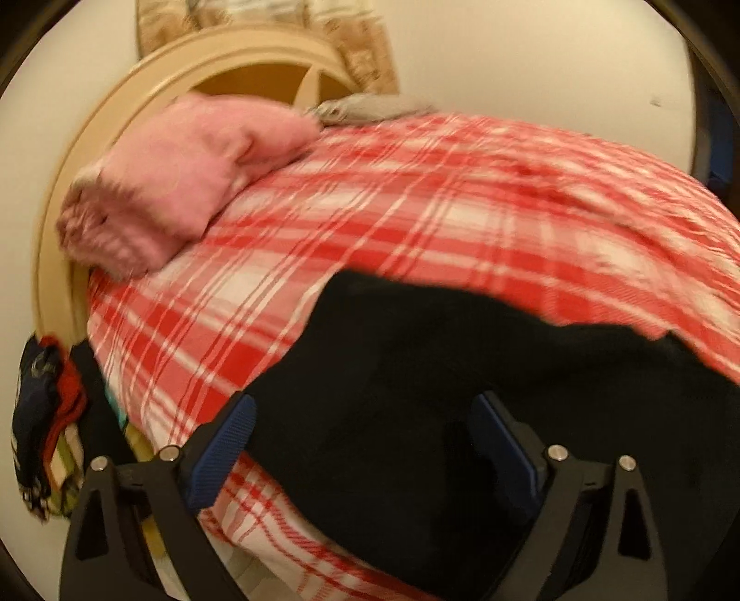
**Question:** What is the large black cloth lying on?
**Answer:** The black cloth is lying on the bed.

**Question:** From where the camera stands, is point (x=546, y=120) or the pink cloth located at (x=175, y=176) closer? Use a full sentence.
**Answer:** Comparing point (x=546, y=120) and the pink cloth located at (x=175, y=176), the smaller distance from the camera belongs to the pink cloth located at (x=175, y=176).

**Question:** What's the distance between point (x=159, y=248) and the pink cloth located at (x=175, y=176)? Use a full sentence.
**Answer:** The estimated distance from the pink cloth located at (x=175, y=176) to point (x=159, y=248) is 10.1cm.

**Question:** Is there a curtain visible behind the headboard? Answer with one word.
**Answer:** Yes

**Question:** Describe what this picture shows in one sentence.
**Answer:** Two gripper fingers are in front of a black cloth on a bed with a red and white plaid cover, with a folded pink blanket near the curved headboard.

